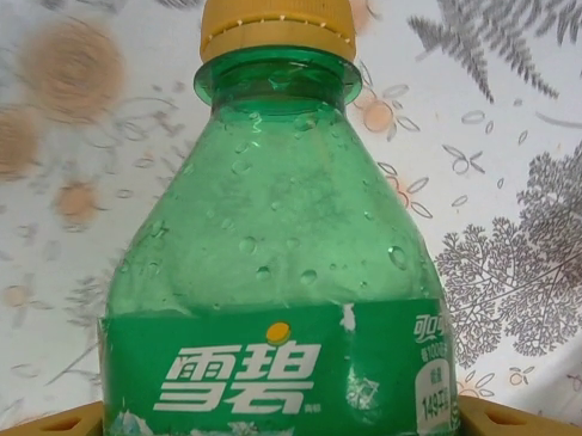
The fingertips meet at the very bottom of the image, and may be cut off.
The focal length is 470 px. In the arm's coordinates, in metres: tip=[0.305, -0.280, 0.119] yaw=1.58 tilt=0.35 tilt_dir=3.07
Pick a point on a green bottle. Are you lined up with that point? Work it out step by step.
Green bottle: pixel (277, 320)
Where the gripper would land: (281, 422)
Offset right in the picture ≈ -0.001 m
Offset up in the picture ≈ 0.027 m
Picture right, in the arm's axes = (cos(yaw), sin(yaw)) = (cos(1.58), sin(1.58)) = (-0.009, 1.000)
Picture up, in the arm's axes = (-sin(yaw), cos(yaw)) = (-1.000, -0.009)
Move = offset right · picture right + offset up · picture up = -0.001 · (-0.009, 1.000) + 0.027 · (-1.000, -0.009) = (-0.027, -0.001) m
Goal = tip + move = (0.305, -0.280) + (-0.027, -0.001) = (0.278, -0.281) m
Length of the move = √((-0.027)² + (-0.001)²) = 0.027 m
Lined up (within 0.02 m)? 0.027 ≥ 0.02, so no
